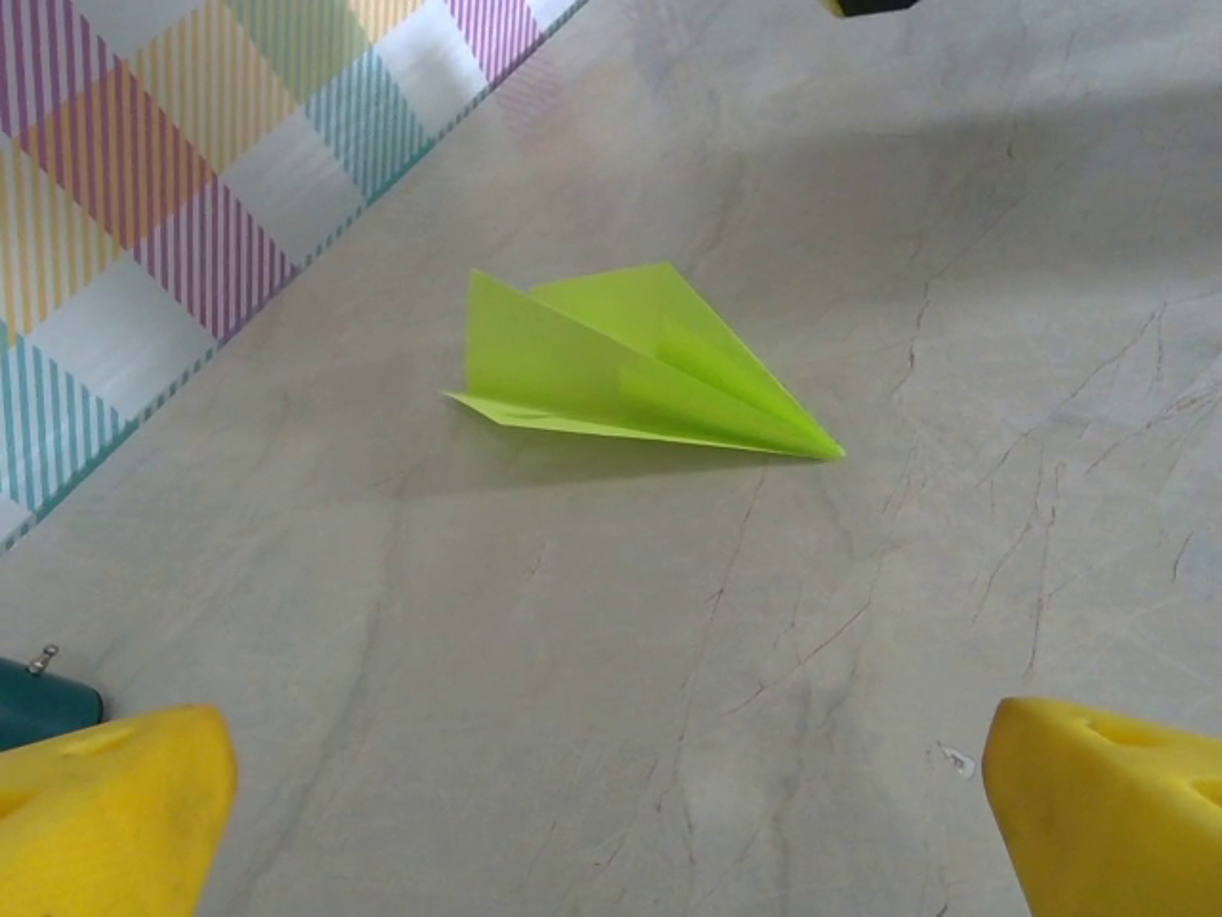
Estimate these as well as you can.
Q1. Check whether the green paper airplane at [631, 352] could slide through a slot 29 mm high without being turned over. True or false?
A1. false

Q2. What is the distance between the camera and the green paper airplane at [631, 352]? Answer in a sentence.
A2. It's about 317 mm away.

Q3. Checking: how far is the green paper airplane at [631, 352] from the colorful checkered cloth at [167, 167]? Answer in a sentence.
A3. I'd say 425 mm.

